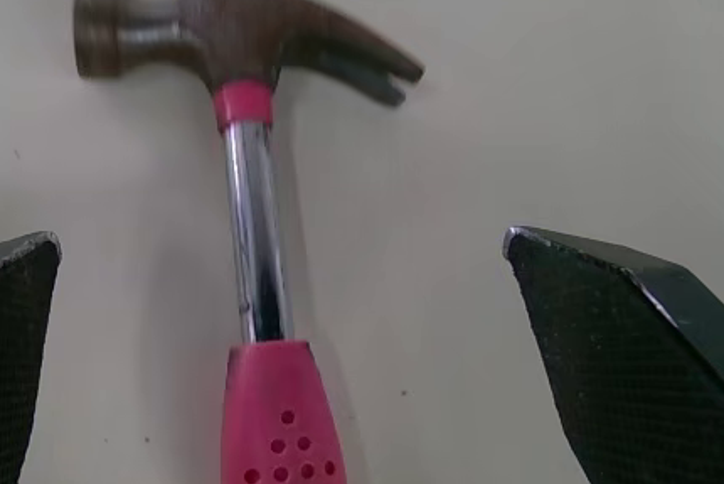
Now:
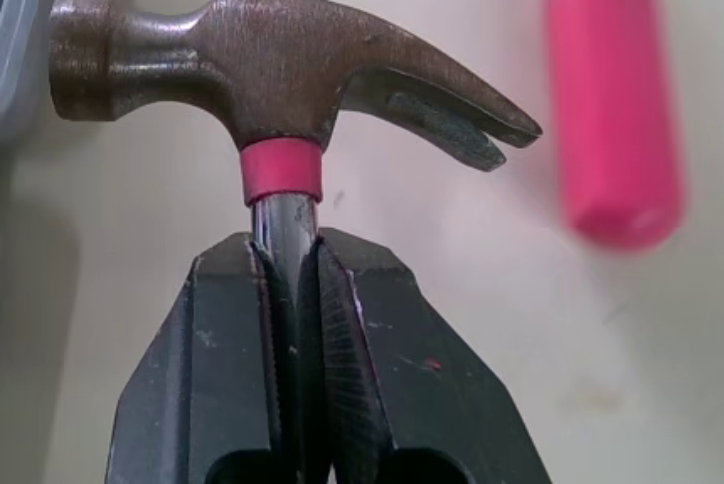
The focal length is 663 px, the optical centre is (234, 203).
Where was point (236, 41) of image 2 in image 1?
moved
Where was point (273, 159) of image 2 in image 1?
moved
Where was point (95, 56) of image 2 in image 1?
moved
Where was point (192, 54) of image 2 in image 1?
moved
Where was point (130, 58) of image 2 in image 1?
moved
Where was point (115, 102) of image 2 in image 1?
on the gripper
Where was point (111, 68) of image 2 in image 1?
moved
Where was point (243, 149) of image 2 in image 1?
on the gripper
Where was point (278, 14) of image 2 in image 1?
moved
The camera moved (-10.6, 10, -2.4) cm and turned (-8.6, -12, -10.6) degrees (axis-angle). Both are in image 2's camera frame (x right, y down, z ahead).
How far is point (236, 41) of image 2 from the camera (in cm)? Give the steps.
Match in image 1: it moved, so can't triangulate
Depth ≈ 10.1 cm
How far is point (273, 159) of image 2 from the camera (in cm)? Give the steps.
Match in image 1: it moved, so can't triangulate
Depth ≈ 9.7 cm
